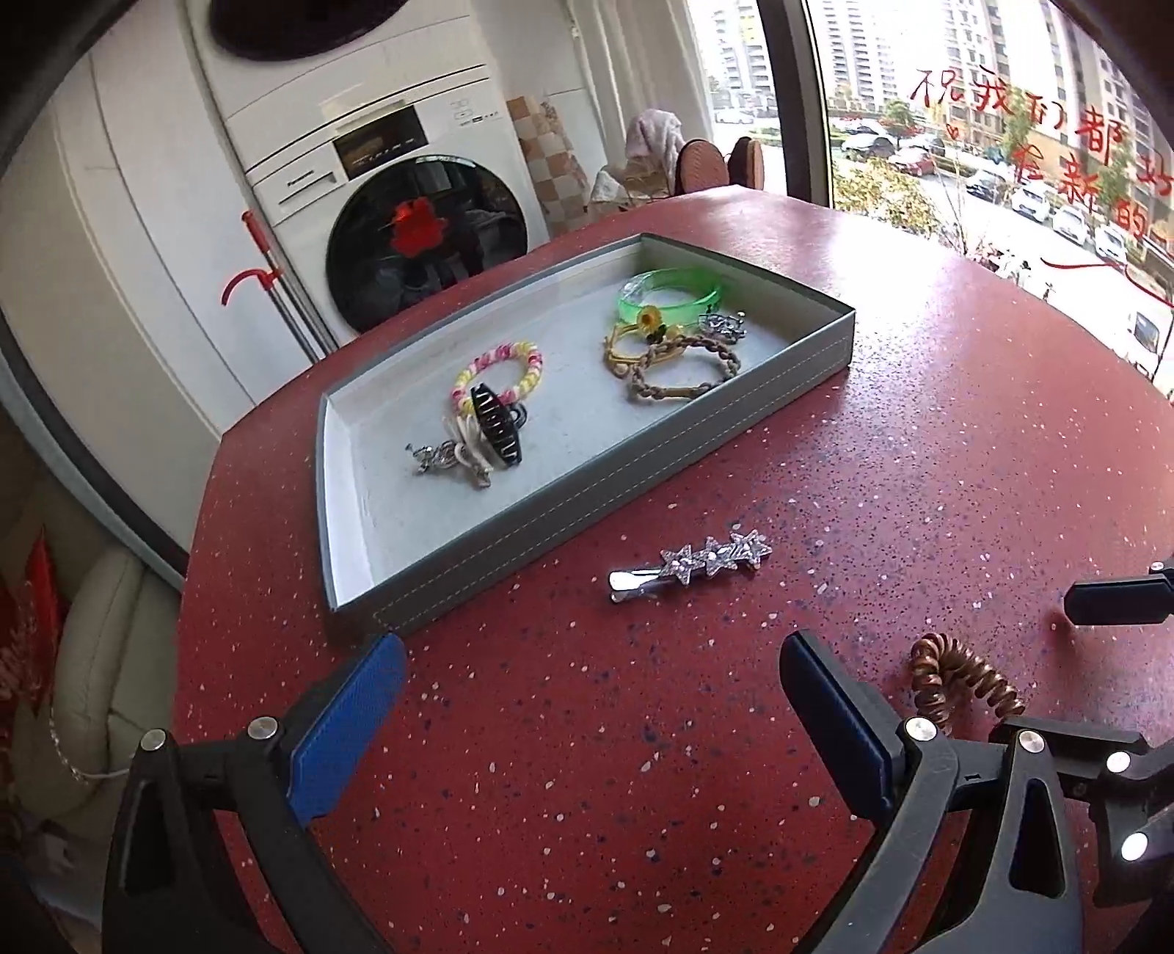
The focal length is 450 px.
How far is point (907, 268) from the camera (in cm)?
28.6
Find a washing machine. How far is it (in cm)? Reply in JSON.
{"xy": [413, 197], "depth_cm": 78.5}
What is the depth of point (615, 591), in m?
0.17
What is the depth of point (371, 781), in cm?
14.1
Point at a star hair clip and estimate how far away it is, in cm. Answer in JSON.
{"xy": [682, 564], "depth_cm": 16.3}
